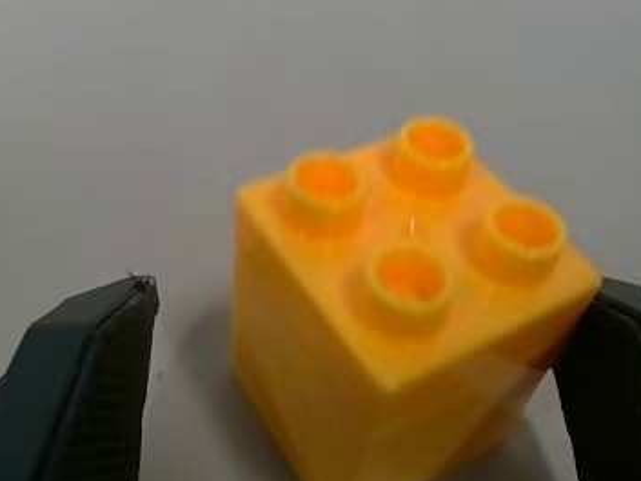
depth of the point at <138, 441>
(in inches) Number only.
3.3
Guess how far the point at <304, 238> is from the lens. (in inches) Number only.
3.2
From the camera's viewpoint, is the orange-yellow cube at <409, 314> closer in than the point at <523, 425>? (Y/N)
Y
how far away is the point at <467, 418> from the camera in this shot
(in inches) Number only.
3.3
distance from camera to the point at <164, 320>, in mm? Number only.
113
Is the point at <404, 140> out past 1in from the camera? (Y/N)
Y
